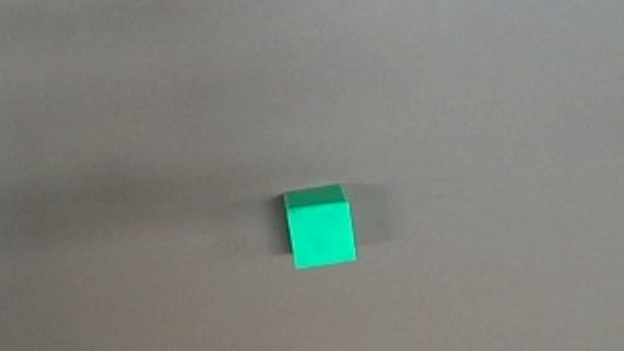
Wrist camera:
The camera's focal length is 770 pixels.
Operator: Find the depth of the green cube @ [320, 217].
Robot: approximately 429 millimeters
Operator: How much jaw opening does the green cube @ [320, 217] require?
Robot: approximately 36 millimeters
